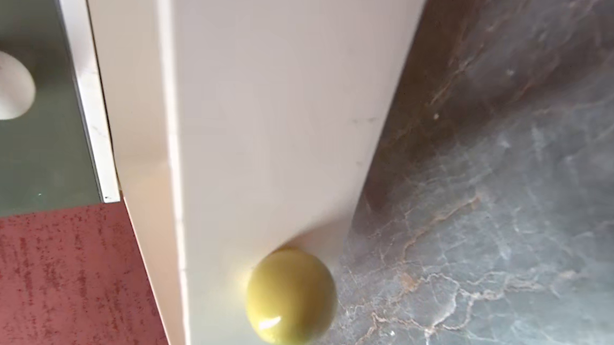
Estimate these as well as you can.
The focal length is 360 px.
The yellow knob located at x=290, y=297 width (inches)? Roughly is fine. Around 1 inch.
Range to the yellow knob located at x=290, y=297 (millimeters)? Around 102 millimeters.
